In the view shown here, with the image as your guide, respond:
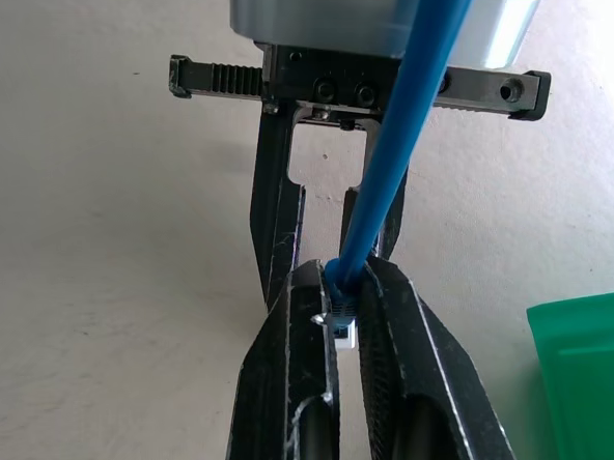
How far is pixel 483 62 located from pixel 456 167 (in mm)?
85

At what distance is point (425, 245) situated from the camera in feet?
0.53

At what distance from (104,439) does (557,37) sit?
271 mm

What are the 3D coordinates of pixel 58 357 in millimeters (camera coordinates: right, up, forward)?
(-80, -41, 129)

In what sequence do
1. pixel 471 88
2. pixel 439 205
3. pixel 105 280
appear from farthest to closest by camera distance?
pixel 439 205 → pixel 105 280 → pixel 471 88

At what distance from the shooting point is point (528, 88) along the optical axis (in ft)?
0.36

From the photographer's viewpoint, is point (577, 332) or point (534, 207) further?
point (534, 207)

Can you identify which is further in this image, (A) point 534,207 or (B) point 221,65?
(A) point 534,207

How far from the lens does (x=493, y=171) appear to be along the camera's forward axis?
0.588ft

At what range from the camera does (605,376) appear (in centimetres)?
12.2

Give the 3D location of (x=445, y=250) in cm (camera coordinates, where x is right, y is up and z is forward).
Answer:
(5.5, -0.8, 16.3)

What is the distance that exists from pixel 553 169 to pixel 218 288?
0.15 meters

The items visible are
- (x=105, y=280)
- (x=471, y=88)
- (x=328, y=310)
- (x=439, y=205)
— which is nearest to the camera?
(x=328, y=310)

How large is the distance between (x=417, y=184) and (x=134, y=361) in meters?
0.13

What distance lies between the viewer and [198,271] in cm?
14.3

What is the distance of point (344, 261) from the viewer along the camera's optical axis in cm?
8.2

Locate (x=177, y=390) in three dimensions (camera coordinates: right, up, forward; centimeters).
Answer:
(-4.2, -5.2, 13.2)

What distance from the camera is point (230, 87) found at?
0.12 meters

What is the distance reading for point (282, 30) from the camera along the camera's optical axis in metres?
0.09

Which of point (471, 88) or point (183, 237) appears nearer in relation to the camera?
point (471, 88)

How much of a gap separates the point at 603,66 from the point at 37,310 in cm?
27.8

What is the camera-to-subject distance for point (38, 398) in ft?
0.41
